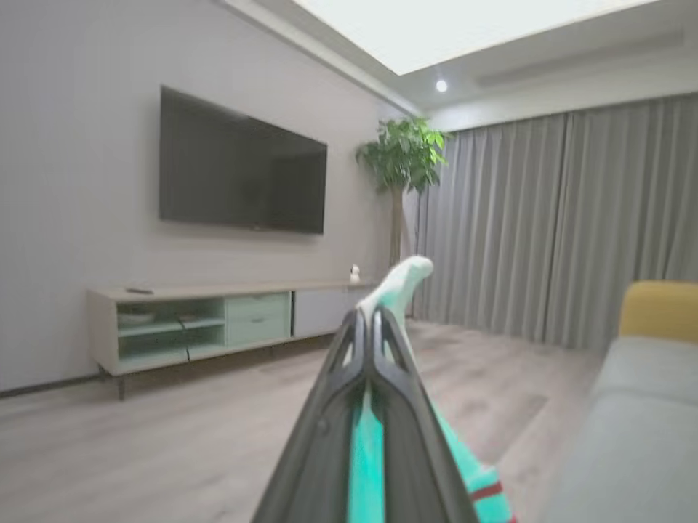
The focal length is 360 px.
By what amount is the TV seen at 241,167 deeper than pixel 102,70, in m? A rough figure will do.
Around 0.5 m, I think.
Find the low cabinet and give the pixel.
211,319
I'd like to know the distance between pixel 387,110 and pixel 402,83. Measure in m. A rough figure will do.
~0.3 m
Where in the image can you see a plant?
402,153
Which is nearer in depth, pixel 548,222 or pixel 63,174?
Pixel 63,174 is nearer the lens.
